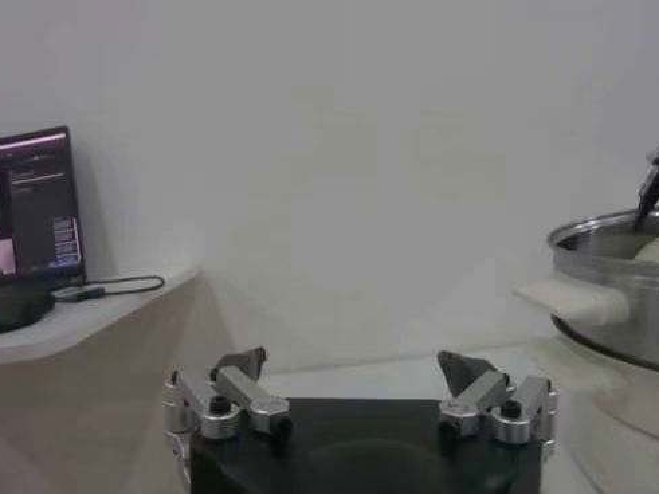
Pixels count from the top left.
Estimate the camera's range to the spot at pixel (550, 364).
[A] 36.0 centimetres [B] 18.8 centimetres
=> A
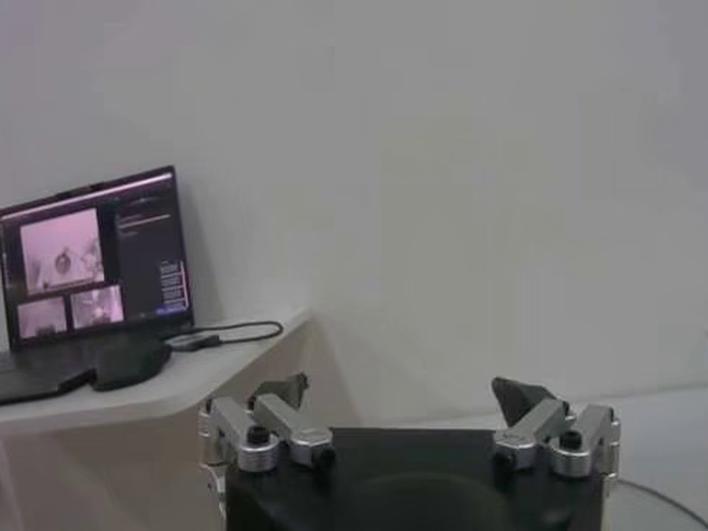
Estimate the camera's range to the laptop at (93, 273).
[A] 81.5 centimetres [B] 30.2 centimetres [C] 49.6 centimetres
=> A
